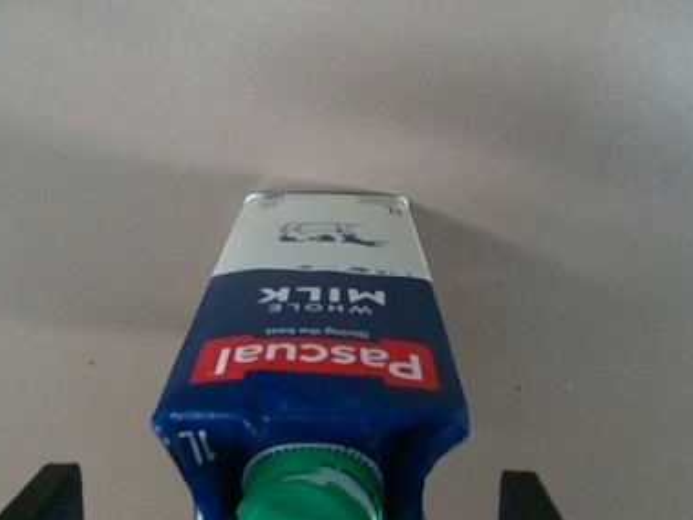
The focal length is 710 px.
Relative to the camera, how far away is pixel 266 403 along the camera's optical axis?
149 mm

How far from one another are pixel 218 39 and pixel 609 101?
0.175 m

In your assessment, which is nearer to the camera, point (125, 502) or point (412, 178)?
point (412, 178)

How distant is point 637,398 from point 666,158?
12.4cm

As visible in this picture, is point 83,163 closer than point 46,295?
Yes

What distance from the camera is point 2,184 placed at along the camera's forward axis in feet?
1.056

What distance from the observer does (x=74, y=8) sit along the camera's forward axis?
29.7 cm

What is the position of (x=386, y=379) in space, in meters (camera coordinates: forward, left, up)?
(0.159, -0.009, -0.027)

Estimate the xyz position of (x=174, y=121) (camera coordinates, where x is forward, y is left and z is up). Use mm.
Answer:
(314, 77, 62)

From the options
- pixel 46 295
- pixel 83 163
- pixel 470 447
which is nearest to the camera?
pixel 83 163

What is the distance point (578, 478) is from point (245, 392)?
285 millimetres

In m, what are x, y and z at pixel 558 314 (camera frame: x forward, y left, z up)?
(0.348, -0.103, -0.026)

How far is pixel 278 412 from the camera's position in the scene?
14.7 cm

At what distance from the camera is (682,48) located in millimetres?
308

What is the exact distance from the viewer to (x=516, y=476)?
14.6 cm

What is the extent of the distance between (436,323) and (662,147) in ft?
0.619

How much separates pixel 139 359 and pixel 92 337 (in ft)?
0.084

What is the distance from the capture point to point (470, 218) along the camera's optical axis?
0.331 metres

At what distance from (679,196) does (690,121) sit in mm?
35

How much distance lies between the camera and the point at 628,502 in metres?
0.386

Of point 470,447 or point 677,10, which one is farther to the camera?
point 470,447

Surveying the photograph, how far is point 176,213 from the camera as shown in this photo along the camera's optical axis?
32.8cm

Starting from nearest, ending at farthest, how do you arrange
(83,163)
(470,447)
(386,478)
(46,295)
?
(386,478) → (83,163) → (46,295) → (470,447)
